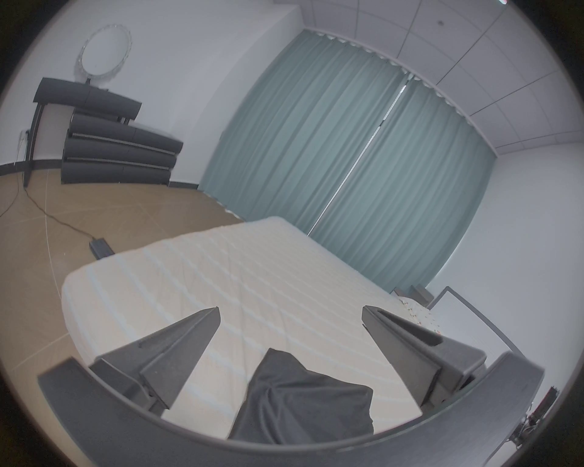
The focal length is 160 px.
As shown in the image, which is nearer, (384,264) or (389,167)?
(389,167)

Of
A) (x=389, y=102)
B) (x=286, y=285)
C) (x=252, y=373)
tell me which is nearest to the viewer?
(x=252, y=373)

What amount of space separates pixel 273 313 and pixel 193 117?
2.055 m

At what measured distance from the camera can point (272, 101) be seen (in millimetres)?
1584

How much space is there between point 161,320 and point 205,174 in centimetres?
221.8

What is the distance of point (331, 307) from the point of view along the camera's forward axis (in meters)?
0.622

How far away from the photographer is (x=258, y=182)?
1.822 metres

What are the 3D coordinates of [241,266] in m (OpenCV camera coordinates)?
(-0.173, 0.113, 0.524)

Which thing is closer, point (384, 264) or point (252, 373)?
point (252, 373)

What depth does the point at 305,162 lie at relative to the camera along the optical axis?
1.657 metres

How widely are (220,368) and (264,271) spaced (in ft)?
1.254

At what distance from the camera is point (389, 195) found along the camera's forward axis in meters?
1.524

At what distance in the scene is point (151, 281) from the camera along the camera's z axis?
0.868 ft

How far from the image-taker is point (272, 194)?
5.925ft

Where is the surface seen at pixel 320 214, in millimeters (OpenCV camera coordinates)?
(319, -216, 1728)

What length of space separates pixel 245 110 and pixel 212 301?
224.2 cm

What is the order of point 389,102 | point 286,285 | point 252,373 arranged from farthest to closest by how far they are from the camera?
point 389,102
point 286,285
point 252,373

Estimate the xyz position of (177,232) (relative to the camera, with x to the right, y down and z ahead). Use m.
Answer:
(-0.895, -0.014, 1.076)

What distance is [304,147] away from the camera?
162.7 centimetres

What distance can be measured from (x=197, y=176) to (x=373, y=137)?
2.225 m

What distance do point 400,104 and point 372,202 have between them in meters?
1.266

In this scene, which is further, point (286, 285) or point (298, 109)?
point (298, 109)

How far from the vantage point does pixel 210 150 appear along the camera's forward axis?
1793 mm
